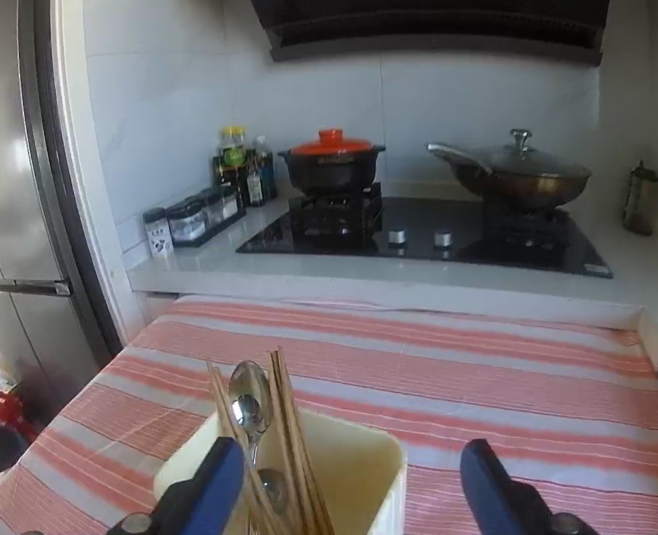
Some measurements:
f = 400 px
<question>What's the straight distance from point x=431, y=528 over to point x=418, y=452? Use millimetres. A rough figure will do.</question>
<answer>96 millimeters</answer>
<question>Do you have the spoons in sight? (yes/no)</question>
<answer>yes</answer>
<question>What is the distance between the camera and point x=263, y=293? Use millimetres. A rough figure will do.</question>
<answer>732 millimeters</answer>
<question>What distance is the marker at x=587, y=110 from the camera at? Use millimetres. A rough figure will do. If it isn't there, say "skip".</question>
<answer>skip</answer>
